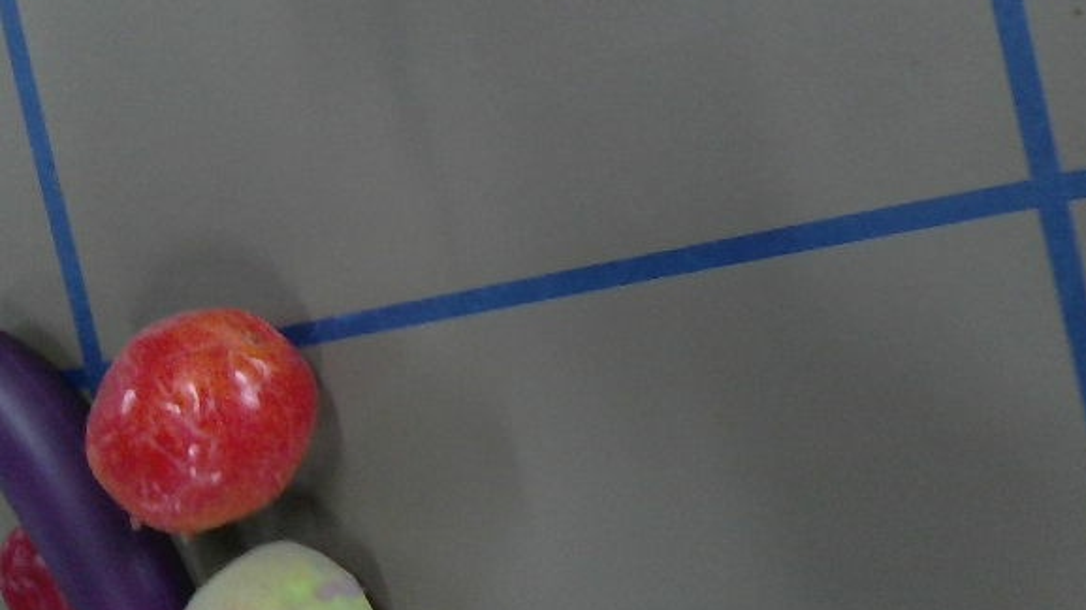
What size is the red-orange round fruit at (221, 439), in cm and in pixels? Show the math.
Physical span ≈ 7.6 cm
Endpoints: (128, 346), (277, 495)
Span in pixels = √((277 - 128)² + (495 - 346)²) = 211 px
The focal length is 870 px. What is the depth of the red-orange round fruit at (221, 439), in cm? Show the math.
Distance = focal length × physical span / span in pixels = 870 × 7.6 / 211 = 31.3 cm
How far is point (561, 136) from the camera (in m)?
0.331
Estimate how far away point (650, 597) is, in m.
0.335
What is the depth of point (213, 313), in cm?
32.6
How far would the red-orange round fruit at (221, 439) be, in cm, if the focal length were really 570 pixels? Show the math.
Distance = focal length × physical span / span in pixels = 570 × 7.6 / 211 = 20.5 cm
